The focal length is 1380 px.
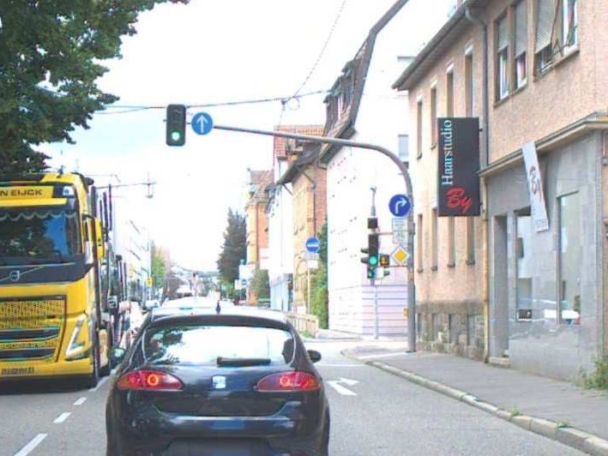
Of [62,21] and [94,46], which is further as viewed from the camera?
[62,21]

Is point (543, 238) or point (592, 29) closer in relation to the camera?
point (592, 29)

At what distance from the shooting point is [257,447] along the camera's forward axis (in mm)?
9915

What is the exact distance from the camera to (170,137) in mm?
36591

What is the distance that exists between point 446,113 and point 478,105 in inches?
159

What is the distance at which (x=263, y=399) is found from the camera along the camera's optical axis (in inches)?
391

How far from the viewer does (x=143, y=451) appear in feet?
32.3

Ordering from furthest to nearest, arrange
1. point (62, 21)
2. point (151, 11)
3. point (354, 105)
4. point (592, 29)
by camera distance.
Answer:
point (354, 105) → point (62, 21) → point (151, 11) → point (592, 29)

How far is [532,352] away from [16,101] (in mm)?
10601

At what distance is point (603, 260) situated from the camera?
21.6 m

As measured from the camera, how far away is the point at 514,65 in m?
27.3

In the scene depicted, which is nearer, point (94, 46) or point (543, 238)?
point (543, 238)

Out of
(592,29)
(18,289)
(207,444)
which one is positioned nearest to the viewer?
(207,444)

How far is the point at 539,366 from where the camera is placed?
25.3m

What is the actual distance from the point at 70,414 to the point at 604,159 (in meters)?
9.03

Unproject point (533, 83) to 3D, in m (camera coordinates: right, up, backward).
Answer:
(4.19, 2.52, -25.67)

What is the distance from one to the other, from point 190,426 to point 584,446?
659cm

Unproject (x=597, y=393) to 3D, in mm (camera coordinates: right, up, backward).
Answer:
(4284, -2304, -20398)

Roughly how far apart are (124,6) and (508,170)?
318 inches

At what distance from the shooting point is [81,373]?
23706mm

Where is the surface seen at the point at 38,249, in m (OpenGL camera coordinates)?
(-4.98, -0.37, -25.70)

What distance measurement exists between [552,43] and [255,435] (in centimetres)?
1558

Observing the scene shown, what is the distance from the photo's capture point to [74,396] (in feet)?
73.9
